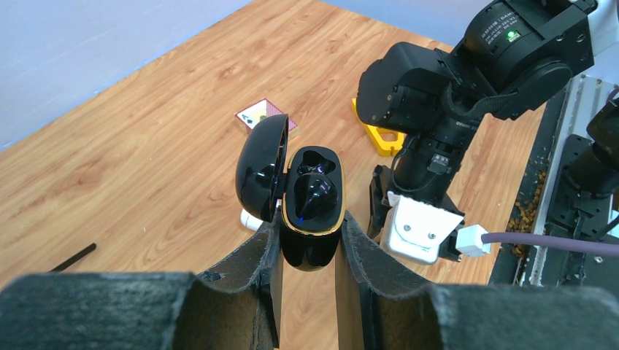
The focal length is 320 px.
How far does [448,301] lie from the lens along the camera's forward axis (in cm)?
3.6

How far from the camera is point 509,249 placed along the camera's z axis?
1.433 ft

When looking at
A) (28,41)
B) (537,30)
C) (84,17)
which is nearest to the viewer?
(537,30)

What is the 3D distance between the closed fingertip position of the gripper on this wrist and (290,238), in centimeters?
4.2

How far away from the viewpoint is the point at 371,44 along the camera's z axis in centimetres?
69.8

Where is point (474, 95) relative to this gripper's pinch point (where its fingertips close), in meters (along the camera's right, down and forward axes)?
(0.129, -0.083, 0.102)

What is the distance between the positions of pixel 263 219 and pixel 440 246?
0.619ft

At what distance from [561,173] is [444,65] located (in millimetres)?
370

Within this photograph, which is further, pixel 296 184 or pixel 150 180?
pixel 150 180

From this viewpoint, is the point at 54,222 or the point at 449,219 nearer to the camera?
the point at 449,219

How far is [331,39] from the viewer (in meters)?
0.702

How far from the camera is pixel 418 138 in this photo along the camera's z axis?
297 mm

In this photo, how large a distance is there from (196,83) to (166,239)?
32.5cm

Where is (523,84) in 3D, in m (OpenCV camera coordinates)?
(0.154, -0.069, 0.231)

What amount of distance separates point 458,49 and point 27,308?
1.058ft

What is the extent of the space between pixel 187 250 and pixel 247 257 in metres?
0.356

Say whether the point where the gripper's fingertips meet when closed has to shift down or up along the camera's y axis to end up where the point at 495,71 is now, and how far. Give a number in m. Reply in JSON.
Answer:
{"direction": "up", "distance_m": 0.099}

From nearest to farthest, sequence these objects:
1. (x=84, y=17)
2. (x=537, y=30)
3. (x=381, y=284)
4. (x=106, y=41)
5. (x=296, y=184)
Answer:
(x=381, y=284), (x=296, y=184), (x=537, y=30), (x=84, y=17), (x=106, y=41)

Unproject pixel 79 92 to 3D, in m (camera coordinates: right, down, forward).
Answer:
(-0.418, -0.151, 0.555)

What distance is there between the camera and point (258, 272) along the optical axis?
78 millimetres

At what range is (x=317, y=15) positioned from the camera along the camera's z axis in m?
0.764

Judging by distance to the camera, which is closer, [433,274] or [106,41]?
[433,274]

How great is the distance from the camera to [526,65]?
225 millimetres

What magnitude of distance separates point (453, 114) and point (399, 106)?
46 mm

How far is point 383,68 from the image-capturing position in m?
0.251

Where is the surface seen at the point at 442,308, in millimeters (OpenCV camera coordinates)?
(15, 16, 37)

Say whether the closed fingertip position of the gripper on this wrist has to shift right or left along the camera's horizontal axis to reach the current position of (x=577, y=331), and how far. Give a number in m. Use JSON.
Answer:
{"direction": "right", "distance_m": 0.028}
